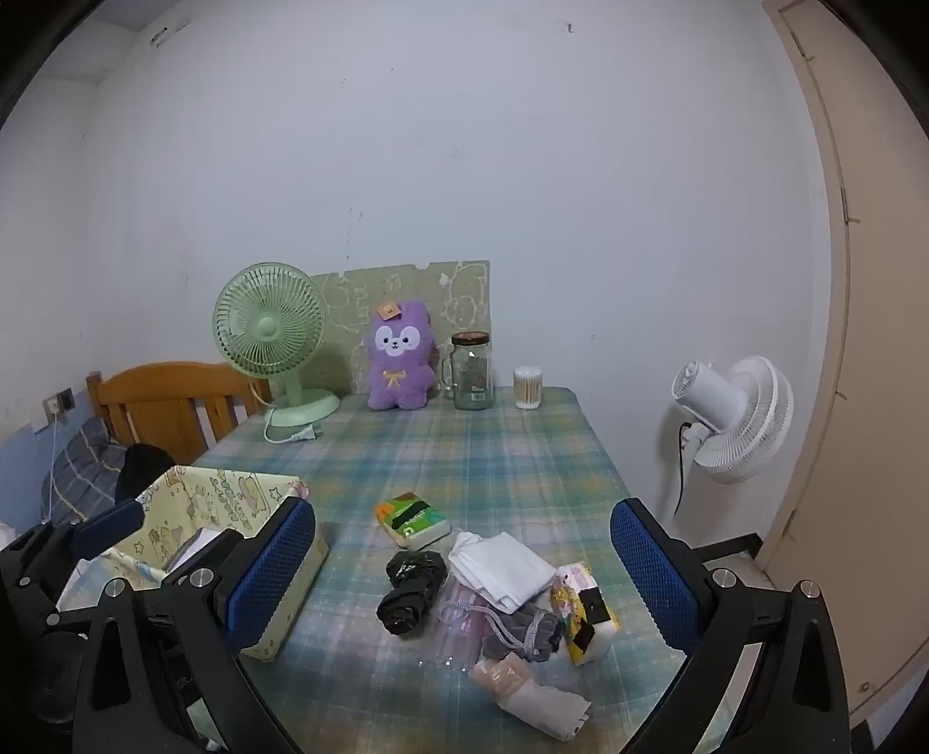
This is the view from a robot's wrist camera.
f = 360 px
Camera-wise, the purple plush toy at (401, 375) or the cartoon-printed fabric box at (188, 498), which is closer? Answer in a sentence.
Out of the purple plush toy at (401, 375) and the cartoon-printed fabric box at (188, 498), closest to the camera is the cartoon-printed fabric box.
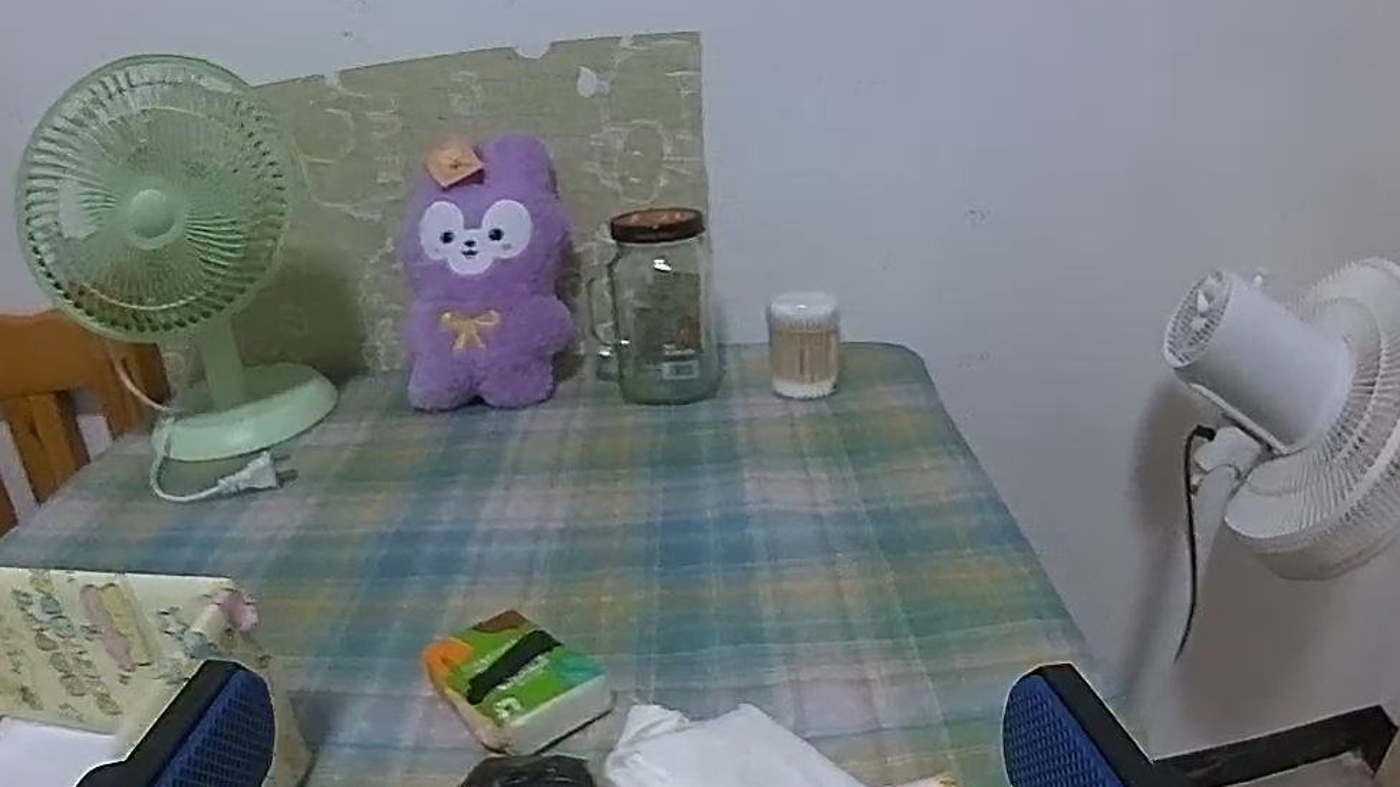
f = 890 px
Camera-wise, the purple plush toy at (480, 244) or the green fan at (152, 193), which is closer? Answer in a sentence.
Out of the purple plush toy at (480, 244) and the green fan at (152, 193), closest to the camera is the green fan.
